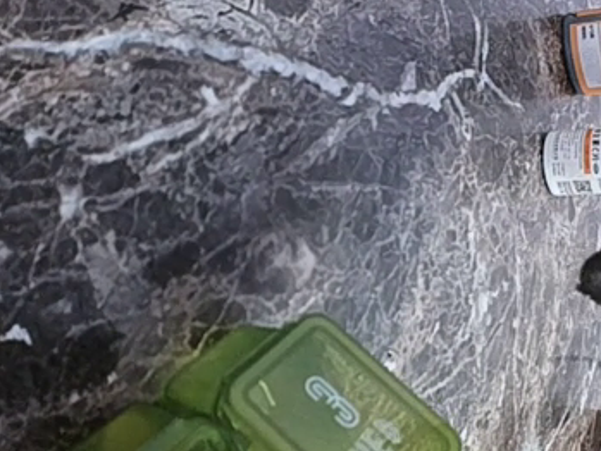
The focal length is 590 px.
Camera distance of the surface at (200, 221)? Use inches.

4.8 inches

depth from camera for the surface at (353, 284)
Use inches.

6.4 inches

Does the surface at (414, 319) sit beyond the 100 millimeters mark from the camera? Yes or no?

yes

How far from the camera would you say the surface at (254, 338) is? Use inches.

4.4 inches

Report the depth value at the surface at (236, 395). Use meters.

0.095 meters

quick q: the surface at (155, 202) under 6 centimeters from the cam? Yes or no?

no

